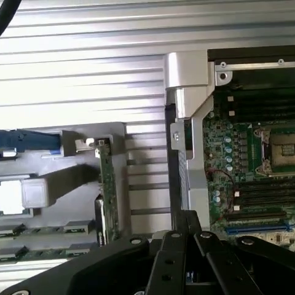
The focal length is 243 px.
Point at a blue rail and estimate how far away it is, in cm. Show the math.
Pixel: (26, 141)
Opposite edges: (24, 129), (24, 150)
Apparent size = 150 − 129 = 21 px
True size ≈ 2.3 cm
Distance = focal length × true size ÷ apparent size = 243 × 2.3 ÷ 21 = 26.6 cm
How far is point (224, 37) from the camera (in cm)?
37.1
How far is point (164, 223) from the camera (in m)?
0.382
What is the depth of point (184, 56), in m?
0.206
